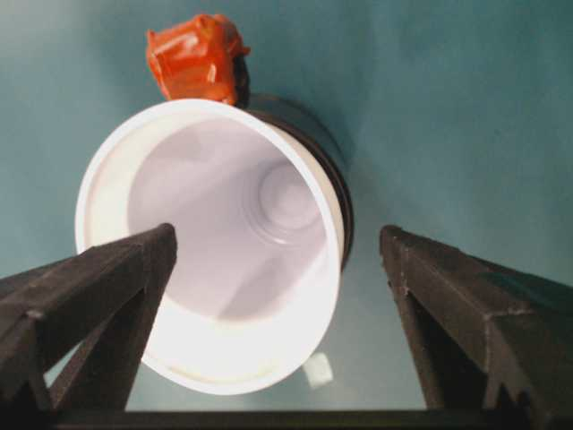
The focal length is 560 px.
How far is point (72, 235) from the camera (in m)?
0.25
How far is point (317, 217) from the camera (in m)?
0.23
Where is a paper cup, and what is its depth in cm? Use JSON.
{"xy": [225, 243], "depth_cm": 21.2}
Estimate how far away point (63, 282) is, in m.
0.07
